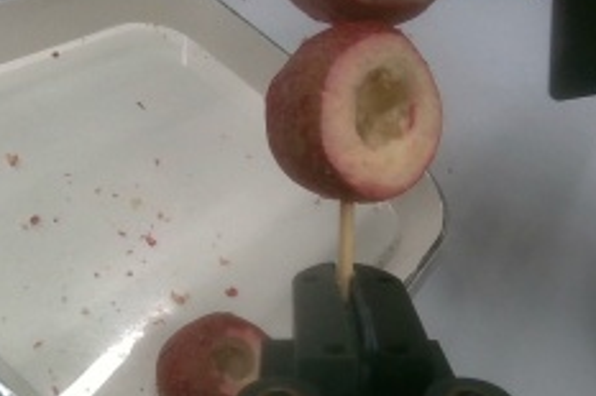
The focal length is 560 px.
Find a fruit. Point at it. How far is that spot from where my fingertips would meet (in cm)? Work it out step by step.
Where the fingertips would meet: at (336, 313), depth ~ 11.4 cm
Fruit: at (354, 116), depth ~ 8.1 cm
Ahead = object depth - fingertip depth = 8.1 - 11.4 = -3.3 cm
Right of the fingertips ~ 0.0 cm
Down from the fingertips ~ -3.1 cm
Straight-line distance = sqrt(ahead**2 + right**2 + down**2) = sqrt((-3.3)**2 + 0.0**2 + (-3.1)**2) = 4.5 cm
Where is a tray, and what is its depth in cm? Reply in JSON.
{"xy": [24, 154], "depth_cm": 16.0}
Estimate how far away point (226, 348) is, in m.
0.127
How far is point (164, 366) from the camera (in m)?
0.127
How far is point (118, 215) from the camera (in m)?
0.160
